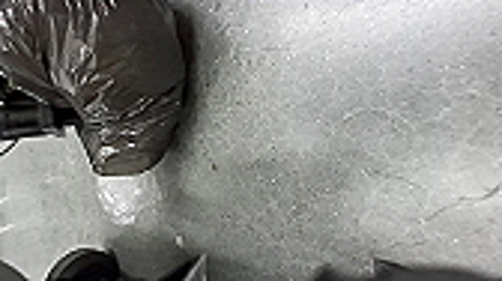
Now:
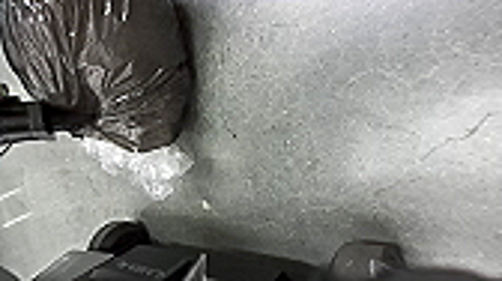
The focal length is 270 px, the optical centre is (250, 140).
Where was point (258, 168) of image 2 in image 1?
[237, 207]
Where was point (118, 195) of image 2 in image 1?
[92, 219]
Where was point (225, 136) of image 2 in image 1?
[205, 166]
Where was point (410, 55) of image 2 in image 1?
[416, 92]
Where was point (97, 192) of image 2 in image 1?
[72, 212]
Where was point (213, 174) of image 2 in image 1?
[189, 208]
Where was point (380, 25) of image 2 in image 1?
[382, 56]
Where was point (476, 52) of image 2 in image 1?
[498, 94]
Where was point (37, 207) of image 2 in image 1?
[15, 221]
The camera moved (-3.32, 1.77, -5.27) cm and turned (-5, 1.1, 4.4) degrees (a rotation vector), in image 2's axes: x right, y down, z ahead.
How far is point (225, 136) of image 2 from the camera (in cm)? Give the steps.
Same point in image 1: (205, 166)
Lens distortion: small
Without the rotation = (205, 166) rotated by (5, -1.1, -4.4) degrees = (201, 146)
Parallax in x = 201 − 225 = -24 px
Pixels from centre = 201 − 250 = -49 px
Depth = (focal length × move right − pixels from centre × move ahead) / parallax = (270 × (-3.32) − (-49) × (-5.27)) / (-24) = (-896.4 − 258.23) / (-24) = -1154.63 / (-24) = 48.1 cm
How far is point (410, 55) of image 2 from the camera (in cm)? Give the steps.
Same point in image 1: (416, 92)
Lens distortion: small
Without the rotation = (416, 92) rotated by (5, -1.1, -4.4) degrees = (407, 55)
Parallax in x = 407 − 410 = -3 px, too small to triangulate
Depth ≈ 30.8 cm
